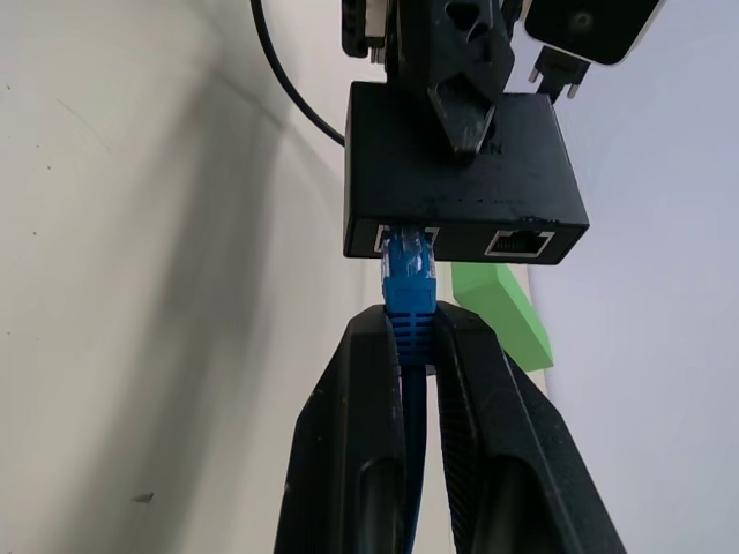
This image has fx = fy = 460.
1. depth from camera for the point at (570, 468)
Use inches. Answer in JSON.
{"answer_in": 2.5}
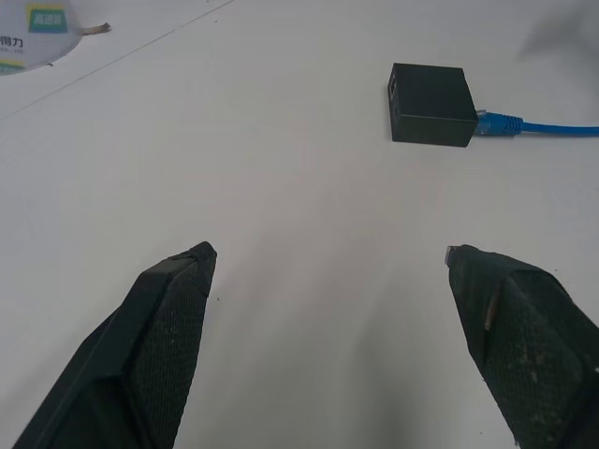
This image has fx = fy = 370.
2. depth from camera for the point at (271, 283)
Use inches. Answer in JSON.
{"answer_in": 6.3}
